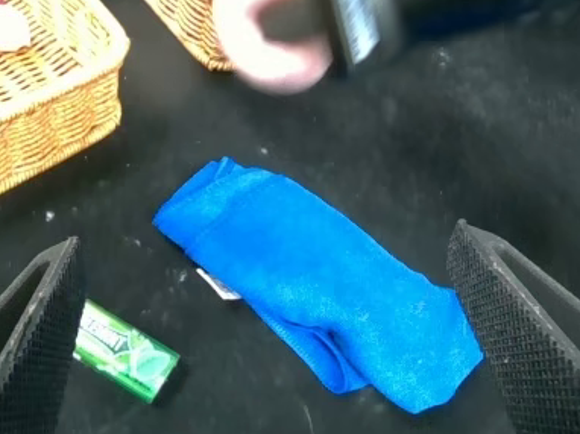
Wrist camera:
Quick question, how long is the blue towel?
0.198 m.
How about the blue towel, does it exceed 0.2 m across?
No.
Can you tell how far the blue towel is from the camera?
0.266 m.
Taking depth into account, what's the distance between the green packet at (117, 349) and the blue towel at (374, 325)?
0.140 m.
